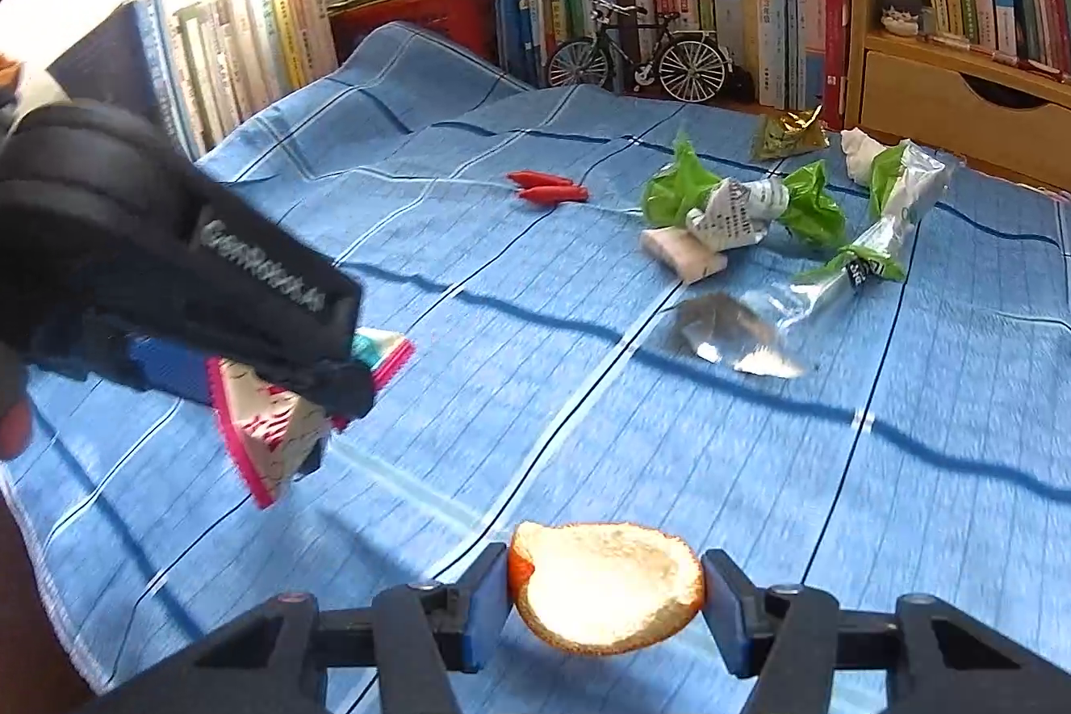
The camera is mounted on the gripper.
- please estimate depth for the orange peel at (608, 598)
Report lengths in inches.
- 4.5 in
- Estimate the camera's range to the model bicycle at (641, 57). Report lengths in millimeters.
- 508 mm
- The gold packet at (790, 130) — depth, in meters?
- 0.382 m
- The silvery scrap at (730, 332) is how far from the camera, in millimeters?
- 260 mm
